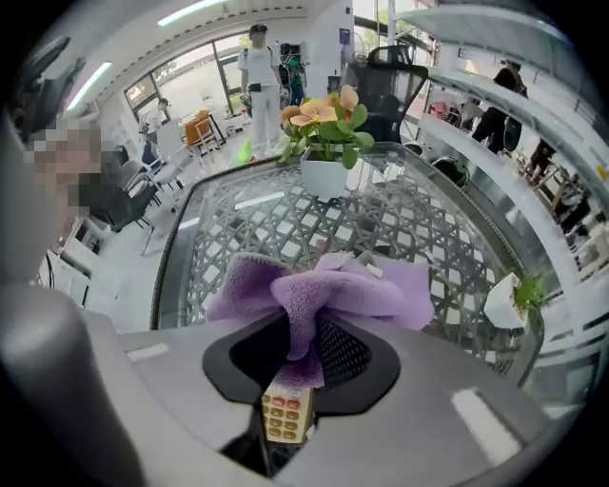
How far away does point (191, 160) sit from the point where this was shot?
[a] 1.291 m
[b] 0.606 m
[a]

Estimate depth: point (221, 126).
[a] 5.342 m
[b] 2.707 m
[b]

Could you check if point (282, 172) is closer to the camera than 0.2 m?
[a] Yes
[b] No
[b]

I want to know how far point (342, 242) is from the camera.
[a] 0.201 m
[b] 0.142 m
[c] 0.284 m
[a]

